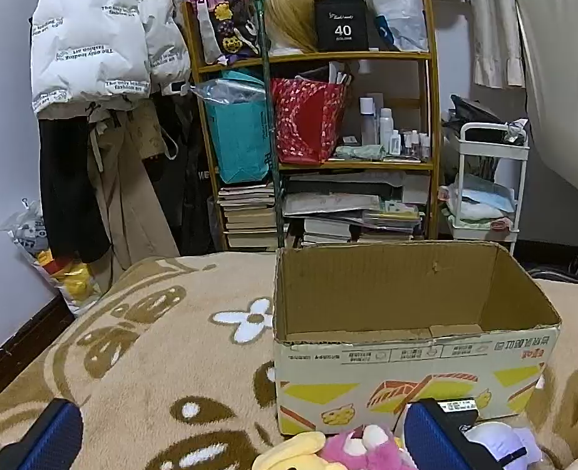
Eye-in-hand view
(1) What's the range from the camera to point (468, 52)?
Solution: Approx. 1.129 metres
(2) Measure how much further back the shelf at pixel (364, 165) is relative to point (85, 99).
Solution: Approx. 0.350 metres
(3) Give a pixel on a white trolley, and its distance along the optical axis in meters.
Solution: (491, 183), 1.068 metres
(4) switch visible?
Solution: No
